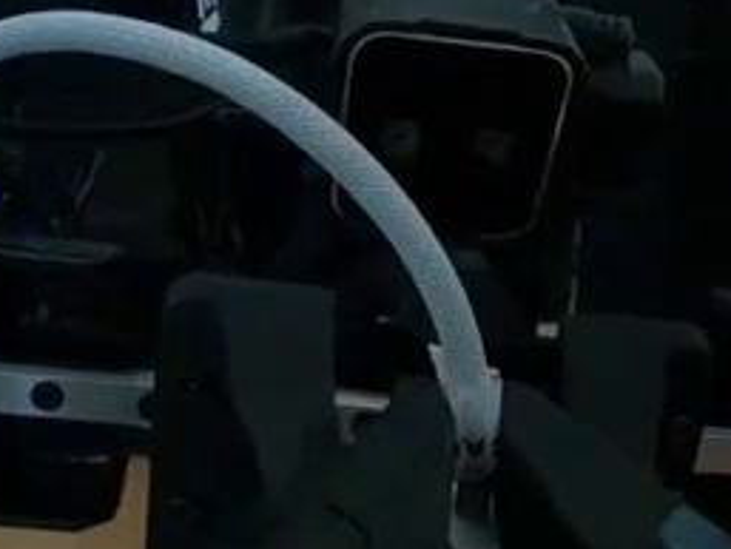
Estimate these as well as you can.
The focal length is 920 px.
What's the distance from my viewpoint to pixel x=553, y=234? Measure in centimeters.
17.4cm
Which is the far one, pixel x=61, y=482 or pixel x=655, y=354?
pixel x=61, y=482
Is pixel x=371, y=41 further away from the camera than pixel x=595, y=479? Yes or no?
yes
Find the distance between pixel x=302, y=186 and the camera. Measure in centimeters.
15.9cm
